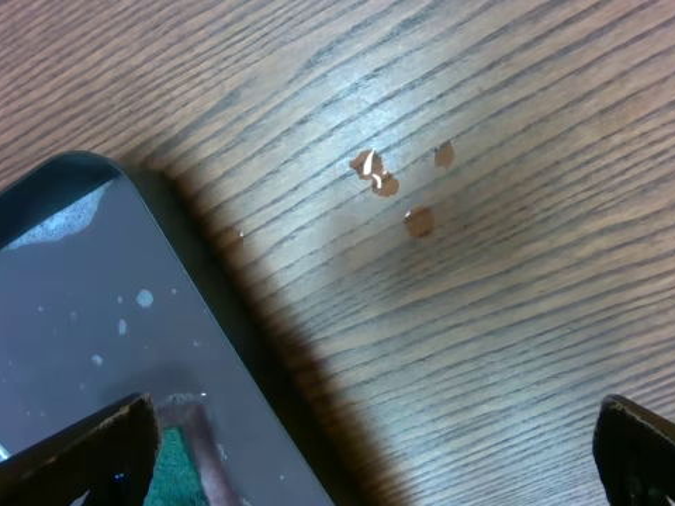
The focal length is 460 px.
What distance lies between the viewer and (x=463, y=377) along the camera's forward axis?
0.21 m

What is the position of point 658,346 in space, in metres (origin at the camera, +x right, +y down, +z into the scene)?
(0.147, 0.043, 0.197)

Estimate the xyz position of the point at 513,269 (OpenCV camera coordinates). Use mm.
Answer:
(80, 7, 201)

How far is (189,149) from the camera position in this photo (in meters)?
0.21

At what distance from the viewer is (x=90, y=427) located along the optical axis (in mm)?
79

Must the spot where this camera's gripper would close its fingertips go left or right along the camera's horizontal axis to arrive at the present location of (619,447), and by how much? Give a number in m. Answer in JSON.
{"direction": "right", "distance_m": 0.046}

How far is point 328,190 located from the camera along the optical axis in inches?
8.19

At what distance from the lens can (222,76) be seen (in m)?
0.21

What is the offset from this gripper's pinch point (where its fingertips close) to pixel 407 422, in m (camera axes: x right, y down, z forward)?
(0.027, 0.050, 0.131)

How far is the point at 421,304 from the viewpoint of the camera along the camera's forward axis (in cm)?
21.2

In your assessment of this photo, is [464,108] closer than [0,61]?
Yes

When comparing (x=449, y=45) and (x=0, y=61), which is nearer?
(x=449, y=45)

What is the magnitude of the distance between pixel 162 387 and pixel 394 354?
12.0 centimetres

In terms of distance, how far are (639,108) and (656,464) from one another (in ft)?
0.53

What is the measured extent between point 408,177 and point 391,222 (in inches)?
0.85

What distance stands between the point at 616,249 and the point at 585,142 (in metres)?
0.05

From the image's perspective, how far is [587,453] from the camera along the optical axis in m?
0.21

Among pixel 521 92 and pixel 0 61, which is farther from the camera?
pixel 0 61

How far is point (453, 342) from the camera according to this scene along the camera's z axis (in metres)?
0.21

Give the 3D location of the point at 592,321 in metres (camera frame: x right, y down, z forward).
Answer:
(0.117, 0.031, 0.200)

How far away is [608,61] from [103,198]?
0.23 m

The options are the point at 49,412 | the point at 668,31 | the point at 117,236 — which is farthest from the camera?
the point at 49,412

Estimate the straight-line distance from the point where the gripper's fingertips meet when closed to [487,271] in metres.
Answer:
0.13

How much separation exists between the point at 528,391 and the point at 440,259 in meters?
0.08

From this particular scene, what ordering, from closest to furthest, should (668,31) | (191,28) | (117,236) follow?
1. (668,31)
2. (191,28)
3. (117,236)

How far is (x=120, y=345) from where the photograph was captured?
0.783ft

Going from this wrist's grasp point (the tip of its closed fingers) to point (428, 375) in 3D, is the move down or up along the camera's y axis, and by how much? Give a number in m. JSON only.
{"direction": "down", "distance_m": 0.025}
